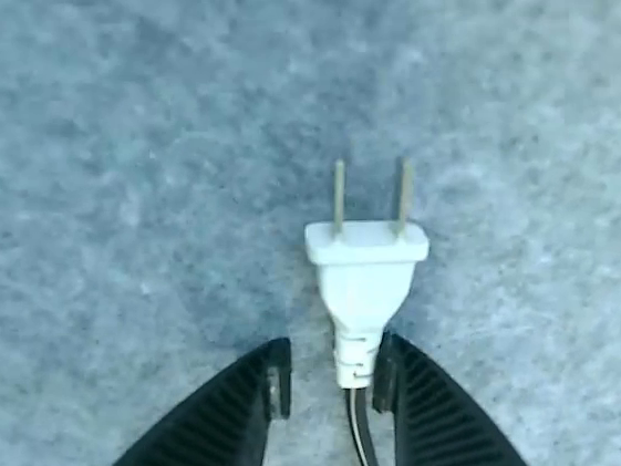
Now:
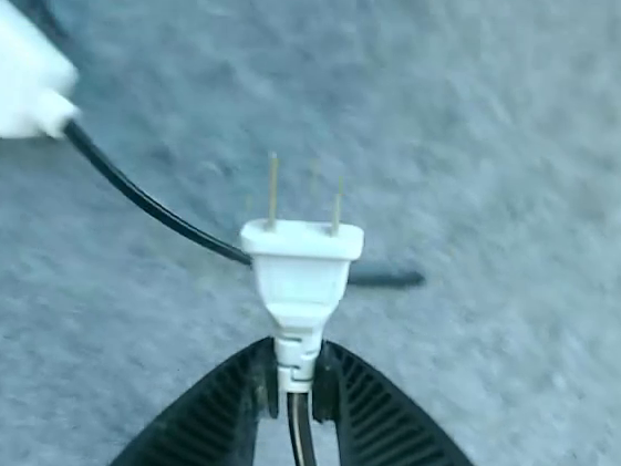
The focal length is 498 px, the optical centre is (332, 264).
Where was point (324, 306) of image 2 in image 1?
moved
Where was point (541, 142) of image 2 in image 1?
out of view
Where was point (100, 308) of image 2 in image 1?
out of view
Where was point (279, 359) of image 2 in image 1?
moved
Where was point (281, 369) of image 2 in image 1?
moved
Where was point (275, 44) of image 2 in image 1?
[220, 305]
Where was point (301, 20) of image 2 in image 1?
[253, 270]
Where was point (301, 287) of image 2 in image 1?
moved
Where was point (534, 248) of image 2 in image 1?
out of view
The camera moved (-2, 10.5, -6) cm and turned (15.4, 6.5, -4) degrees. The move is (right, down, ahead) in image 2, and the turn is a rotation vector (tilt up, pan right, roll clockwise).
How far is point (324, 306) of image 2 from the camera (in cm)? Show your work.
Match in image 1: it moved, so can't triangulate
Depth by eye: about 11.1 cm
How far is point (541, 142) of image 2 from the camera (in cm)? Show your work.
Match in image 1: out of view, so can't triangulate
Depth by eye: about 17.2 cm
